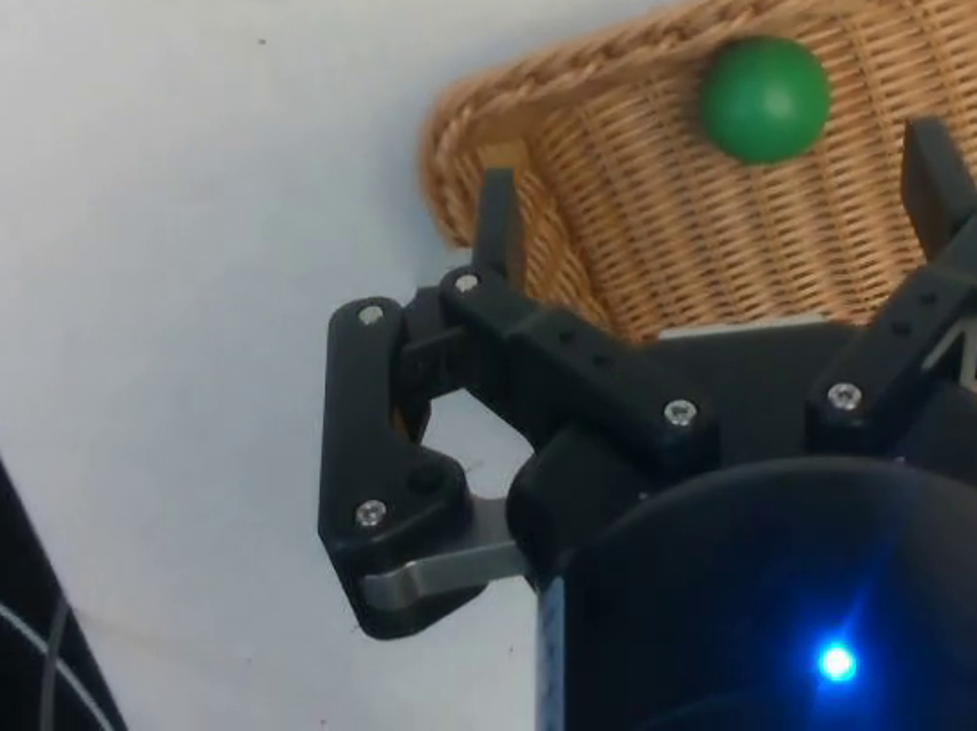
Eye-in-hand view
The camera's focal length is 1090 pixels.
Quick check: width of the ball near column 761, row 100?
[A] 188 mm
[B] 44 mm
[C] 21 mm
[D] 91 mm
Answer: B
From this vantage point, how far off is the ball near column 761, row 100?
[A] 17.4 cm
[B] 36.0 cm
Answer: B
